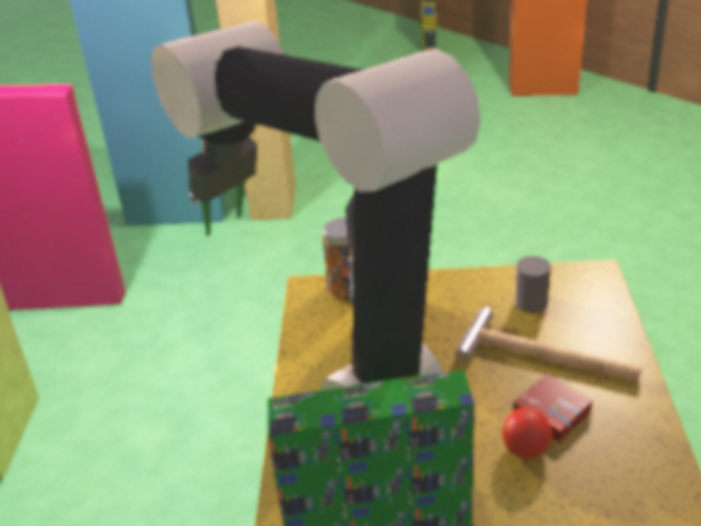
farther from camera: the spot at (485,458) or the box at (376,489)? Answer in JSON.
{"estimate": "spot at (485,458)"}
What's the distance to the cylinder at (532,283) from the camera position? Report lengths in feet. Answer in JSON.
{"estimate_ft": 4.6}
i need the depth for the hammer at (539,349)
Report lengths in feet. Answer in JSON.
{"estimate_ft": 4.4}
Range to the spot at (252,436)? Report lengths in feet. Answer in JSON.
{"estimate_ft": 7.9}
Judging from the image, how far is the hammer at (539,349) from the spot at (273,62)? Report lengths in feet. Answer in JSON.
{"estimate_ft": 2.1}
Give an estimate of the distance between the box at (376,489) and the cylinder at (532,283). Report lengths in feet. Answer in JSON.
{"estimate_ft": 1.9}
Work out which of the spot at (273,62) and the spot at (93,186) is closer to the camera. Answer in JSON.
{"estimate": "spot at (273,62)"}
How far back from the lens is the spot at (475,324)? Report lengths in feet. Answer in JSON.
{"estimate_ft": 4.6}
